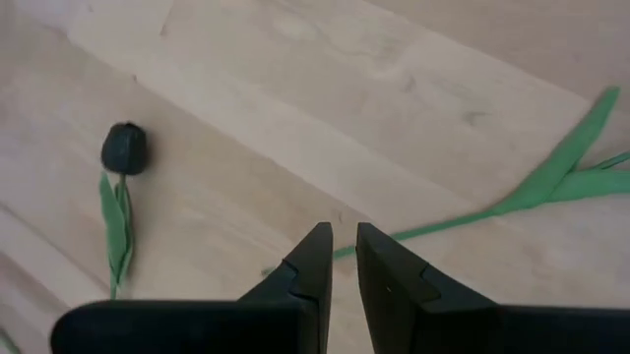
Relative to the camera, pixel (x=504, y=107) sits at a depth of 21.5 centimeters.
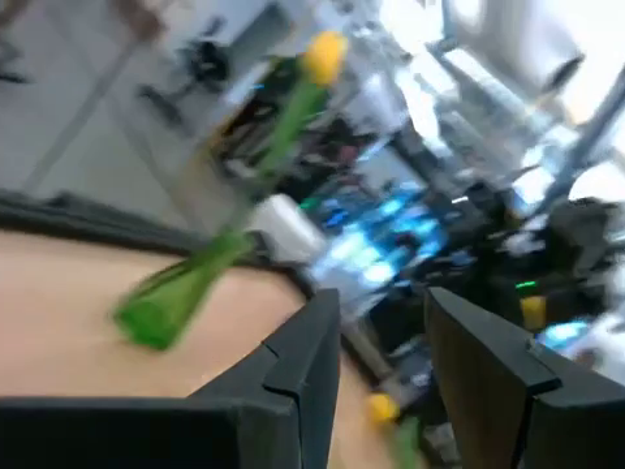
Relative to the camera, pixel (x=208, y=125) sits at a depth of 537.9 centimeters.
